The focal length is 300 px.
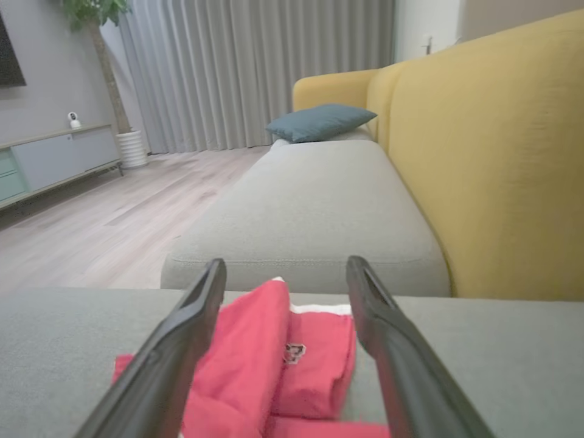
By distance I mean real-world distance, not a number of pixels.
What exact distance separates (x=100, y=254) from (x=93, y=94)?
242.3cm

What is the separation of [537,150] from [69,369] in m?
0.582

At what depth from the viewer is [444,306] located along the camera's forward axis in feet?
1.142

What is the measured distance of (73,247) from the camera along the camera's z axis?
4.842ft

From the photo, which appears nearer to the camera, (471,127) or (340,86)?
(471,127)

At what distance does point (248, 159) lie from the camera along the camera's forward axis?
301.0 cm

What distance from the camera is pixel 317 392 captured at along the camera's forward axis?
0.207 m

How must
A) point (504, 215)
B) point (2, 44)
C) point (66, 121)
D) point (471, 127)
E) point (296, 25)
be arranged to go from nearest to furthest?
point (504, 215) → point (471, 127) → point (2, 44) → point (66, 121) → point (296, 25)

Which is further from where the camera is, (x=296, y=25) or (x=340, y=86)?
(x=296, y=25)

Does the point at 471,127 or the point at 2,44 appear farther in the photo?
the point at 2,44

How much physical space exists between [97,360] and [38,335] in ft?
0.396

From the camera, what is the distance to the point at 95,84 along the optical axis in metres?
3.049

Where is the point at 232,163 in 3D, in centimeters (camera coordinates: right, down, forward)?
(-57.2, -52.7, 292.2)

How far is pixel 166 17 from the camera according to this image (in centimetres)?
330.6

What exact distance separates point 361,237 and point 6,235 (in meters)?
2.218

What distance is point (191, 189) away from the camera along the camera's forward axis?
7.355 ft

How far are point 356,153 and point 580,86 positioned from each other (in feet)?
2.831

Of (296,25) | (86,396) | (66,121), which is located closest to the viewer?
(86,396)

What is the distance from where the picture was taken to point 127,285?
1.119m

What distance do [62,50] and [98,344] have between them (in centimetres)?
343.0

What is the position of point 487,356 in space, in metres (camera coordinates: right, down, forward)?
(0.177, 0.125, 0.263)

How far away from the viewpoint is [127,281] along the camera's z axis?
1.137 meters

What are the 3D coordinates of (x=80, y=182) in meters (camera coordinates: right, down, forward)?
(-2.050, -0.359, 2.849)
